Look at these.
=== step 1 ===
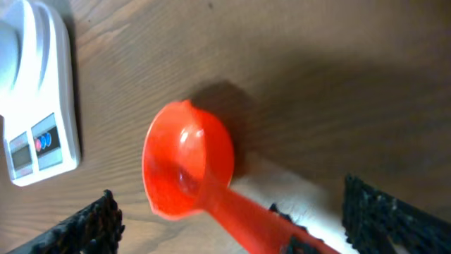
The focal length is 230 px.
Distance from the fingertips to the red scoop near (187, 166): 65 millimeters.
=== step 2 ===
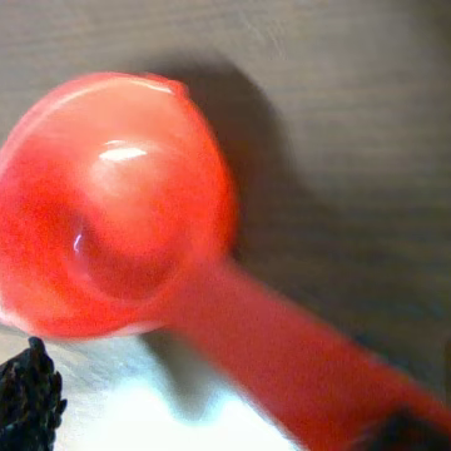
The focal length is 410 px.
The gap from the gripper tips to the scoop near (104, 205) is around 65 millimeters.
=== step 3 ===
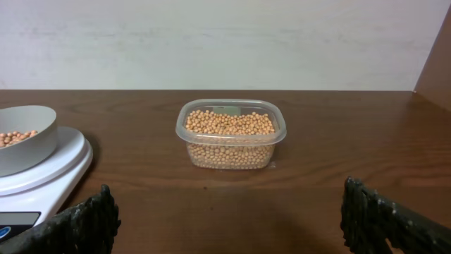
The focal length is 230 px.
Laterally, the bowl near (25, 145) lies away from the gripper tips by 238 millimeters to the left.
